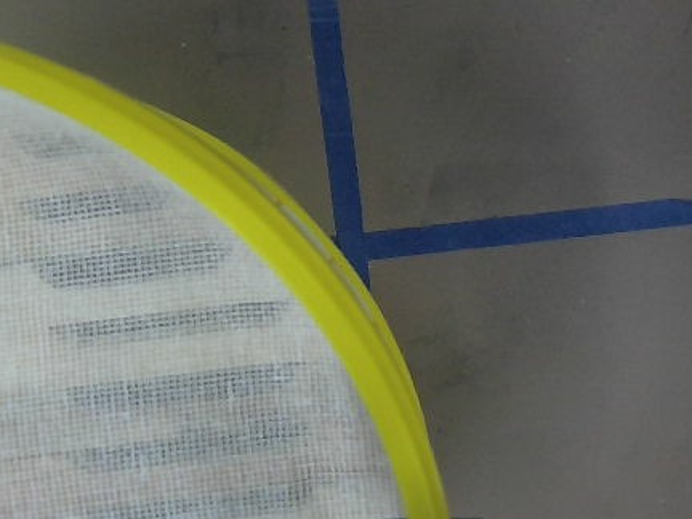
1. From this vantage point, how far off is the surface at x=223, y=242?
The surface at x=223, y=242 appears at a camera distance of 0.160 metres.
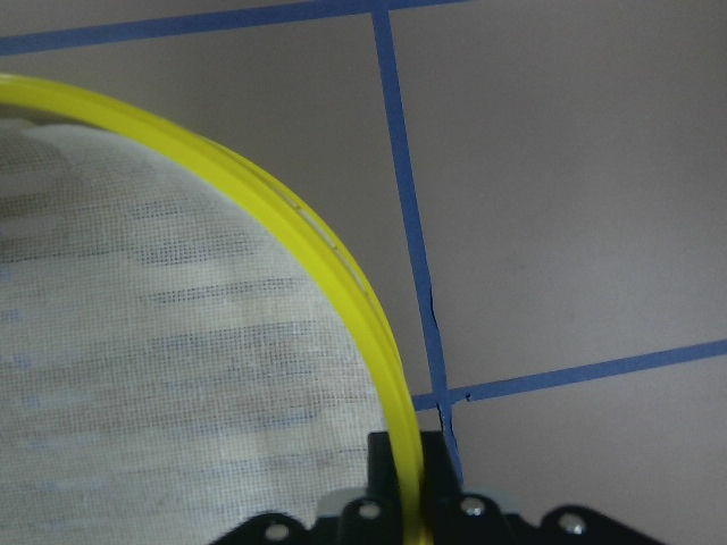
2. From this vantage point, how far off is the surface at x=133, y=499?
The surface at x=133, y=499 appears at a camera distance of 0.174 metres.
